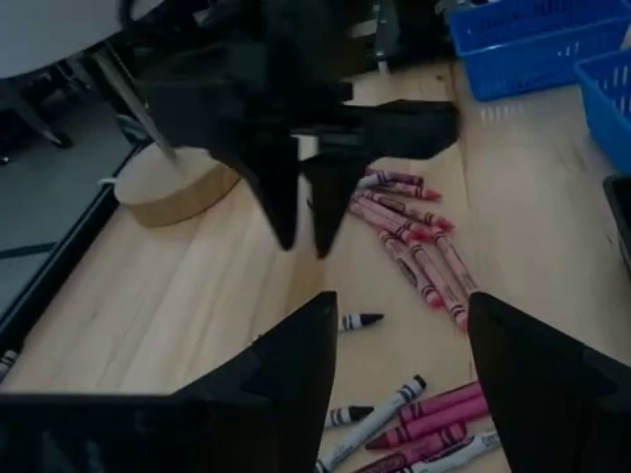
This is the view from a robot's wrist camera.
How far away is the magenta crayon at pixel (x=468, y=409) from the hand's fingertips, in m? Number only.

0.138

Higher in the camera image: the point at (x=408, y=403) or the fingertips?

The fingertips

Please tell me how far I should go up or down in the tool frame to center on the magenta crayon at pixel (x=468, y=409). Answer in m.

0.103 down

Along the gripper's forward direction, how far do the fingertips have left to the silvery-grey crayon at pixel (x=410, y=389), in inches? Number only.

3.9

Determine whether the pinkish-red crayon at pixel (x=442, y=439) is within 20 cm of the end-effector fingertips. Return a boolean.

True

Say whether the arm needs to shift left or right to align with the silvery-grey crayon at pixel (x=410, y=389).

right

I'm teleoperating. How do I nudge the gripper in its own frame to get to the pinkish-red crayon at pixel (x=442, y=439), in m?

0.027 right; 0.113 down; 0.071 forward

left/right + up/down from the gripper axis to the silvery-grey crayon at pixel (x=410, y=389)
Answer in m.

0.013 right; 0.104 down

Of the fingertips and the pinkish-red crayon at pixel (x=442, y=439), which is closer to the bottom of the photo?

The pinkish-red crayon at pixel (x=442, y=439)

